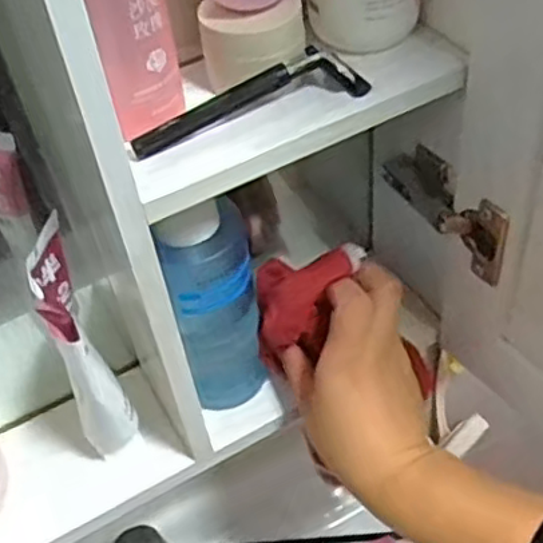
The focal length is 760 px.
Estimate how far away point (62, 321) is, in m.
0.434
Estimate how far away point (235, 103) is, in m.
0.377
